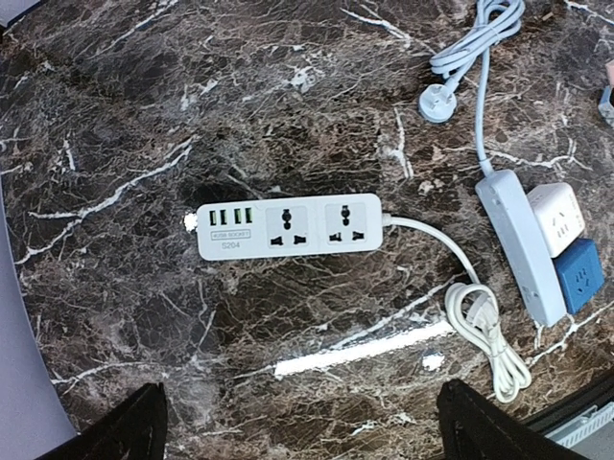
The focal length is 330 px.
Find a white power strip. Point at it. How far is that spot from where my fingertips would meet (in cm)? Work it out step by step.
Where the fingertips would meet: pixel (306, 405), depth ~ 9.2 cm
White power strip: pixel (282, 227), depth ~ 27.5 cm
Forward = object depth - fingertip depth = 27.5 - 9.2 = 18.3 cm
Right of the fingertips ~ -1.6 cm
Down from the fingertips ~ -5.7 cm
Straight-line distance = sqrt(forward**2 + right**2 + down**2) = sqrt(18.3**2 + (-1.6)**2 + (-5.7)**2) = 19.2 cm
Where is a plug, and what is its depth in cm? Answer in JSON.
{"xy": [553, 201], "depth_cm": 24.8}
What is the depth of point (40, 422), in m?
0.310
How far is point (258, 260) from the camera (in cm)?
30.7
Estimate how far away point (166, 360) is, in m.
0.314
